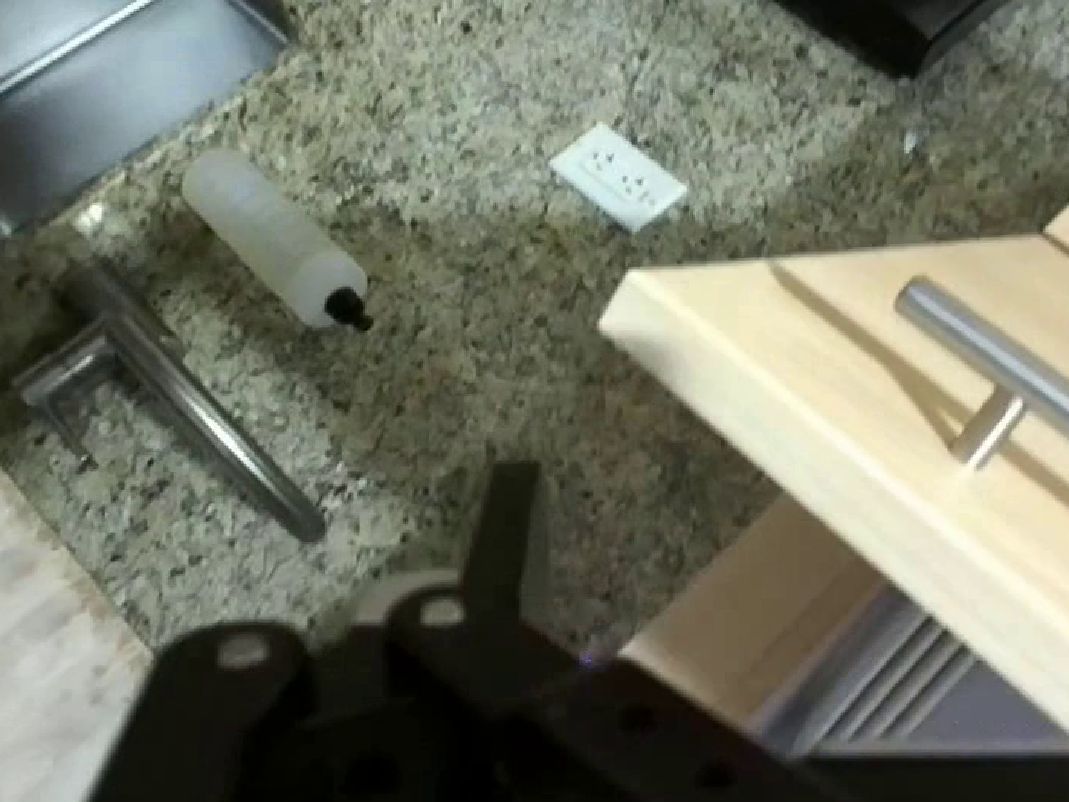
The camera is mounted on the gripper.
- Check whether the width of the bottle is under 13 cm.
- yes
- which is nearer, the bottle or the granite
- the bottle
